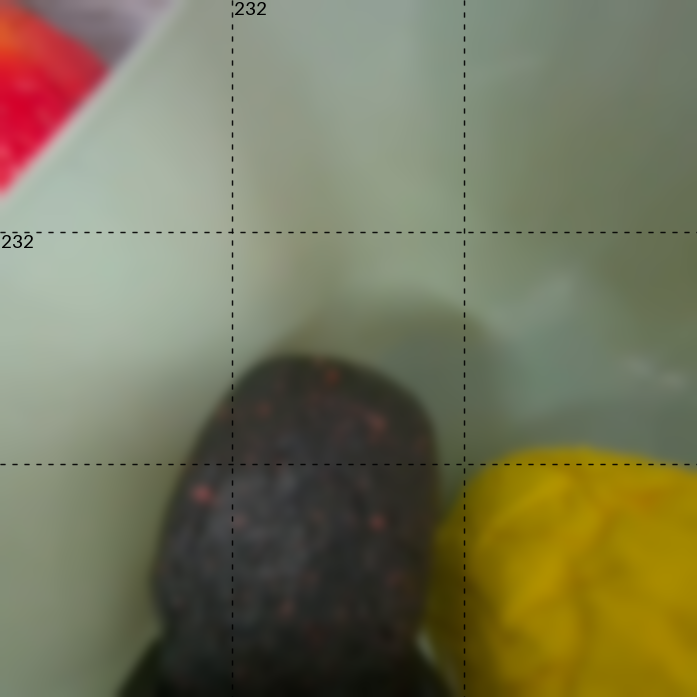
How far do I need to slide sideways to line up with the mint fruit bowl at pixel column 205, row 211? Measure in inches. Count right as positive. -0.4
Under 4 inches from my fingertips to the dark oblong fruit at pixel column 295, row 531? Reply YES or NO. YES
